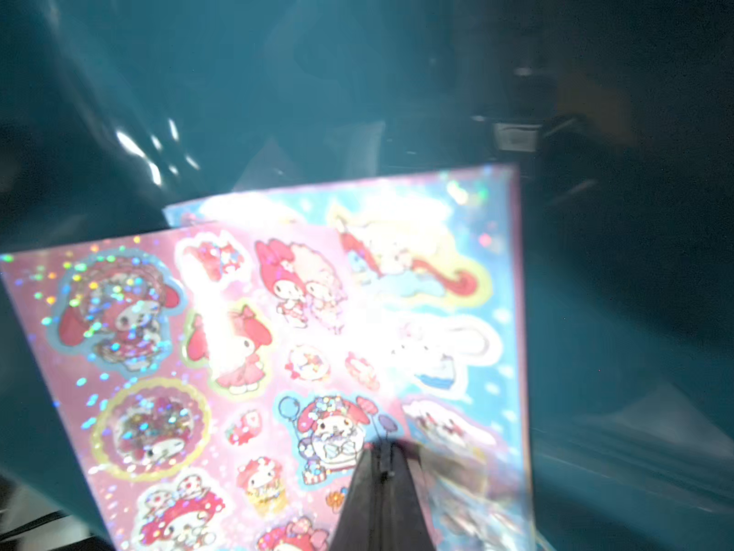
Prompt: Q: distance between point (604, 344) and point (70, 314)?
A: 1.4 in B: 2.7 in C: 5.0 in D: 9.2 in
Response: C

Prompt: Which is the far one, point (239, 523) or point (511, 357)?
A: point (239, 523) B: point (511, 357)
Response: A

Prompt: Distance of point (187, 209) from camera < 2 in?
A: No B: Yes
Response: A

Prompt: How much greater is the camera distance to point (320, 342) than to point (604, 344)?
A: 0.9 in B: 0.4 in
Response: A

Prompt: Point (70, 314) — depth?
A: 6.6 in B: 3.1 in C: 1.5 in
Response: B

Prompt: What distance separates point (187, 209) from point (511, 357)?
A: 5.5 in B: 2.3 in C: 1.5 in D: 3.5 in
Response: D

